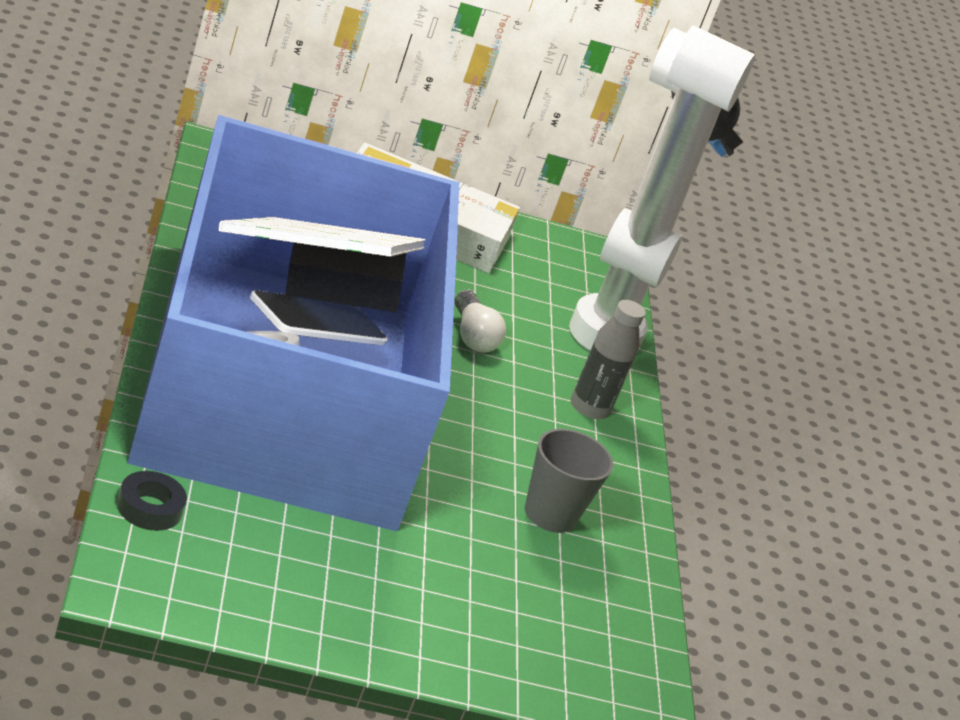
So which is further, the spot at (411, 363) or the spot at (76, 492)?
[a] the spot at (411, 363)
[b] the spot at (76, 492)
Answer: b
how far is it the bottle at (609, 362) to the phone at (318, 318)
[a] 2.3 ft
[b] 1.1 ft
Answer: b
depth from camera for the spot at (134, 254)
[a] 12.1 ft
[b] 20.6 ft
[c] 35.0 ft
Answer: a
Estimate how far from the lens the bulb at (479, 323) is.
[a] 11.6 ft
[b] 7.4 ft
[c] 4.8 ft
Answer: b
